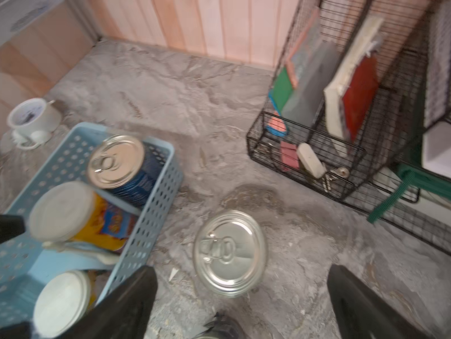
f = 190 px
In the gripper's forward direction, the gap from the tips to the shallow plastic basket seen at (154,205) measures 18 centimeters.
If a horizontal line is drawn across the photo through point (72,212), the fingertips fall below it.
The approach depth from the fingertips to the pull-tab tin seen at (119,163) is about 19 centimeters.
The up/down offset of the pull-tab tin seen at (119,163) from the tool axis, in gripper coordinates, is 3 centimeters down.
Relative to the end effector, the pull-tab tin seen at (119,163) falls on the left.
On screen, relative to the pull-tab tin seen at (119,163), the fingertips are lower.
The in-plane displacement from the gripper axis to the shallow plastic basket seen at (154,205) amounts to 14 centimeters left and 9 centimeters down.
